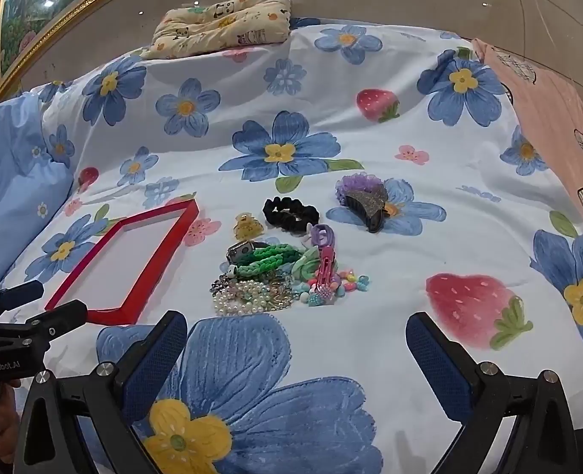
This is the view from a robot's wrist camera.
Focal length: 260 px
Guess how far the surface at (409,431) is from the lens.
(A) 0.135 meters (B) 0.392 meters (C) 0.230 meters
(A)
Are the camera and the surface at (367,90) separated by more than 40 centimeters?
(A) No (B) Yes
(B)
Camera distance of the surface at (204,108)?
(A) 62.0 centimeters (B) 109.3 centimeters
(A)
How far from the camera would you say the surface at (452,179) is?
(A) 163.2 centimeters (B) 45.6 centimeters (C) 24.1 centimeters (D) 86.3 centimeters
(B)
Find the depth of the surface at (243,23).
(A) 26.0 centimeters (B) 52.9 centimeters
(B)
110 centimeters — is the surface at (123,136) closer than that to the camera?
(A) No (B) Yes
(B)
